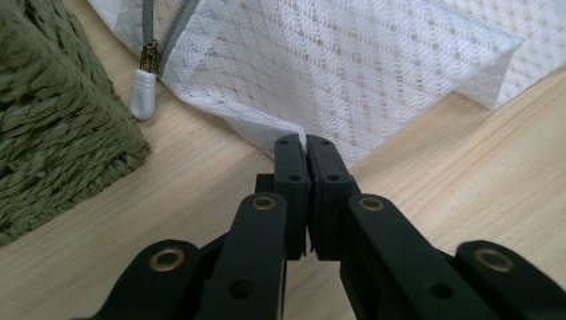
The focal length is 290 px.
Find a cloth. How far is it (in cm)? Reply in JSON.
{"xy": [331, 70], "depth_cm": 11.4}
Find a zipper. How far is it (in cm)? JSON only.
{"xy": [156, 50], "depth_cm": 11.8}
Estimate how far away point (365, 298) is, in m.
0.066
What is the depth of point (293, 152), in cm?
9.1
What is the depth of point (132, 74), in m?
0.123
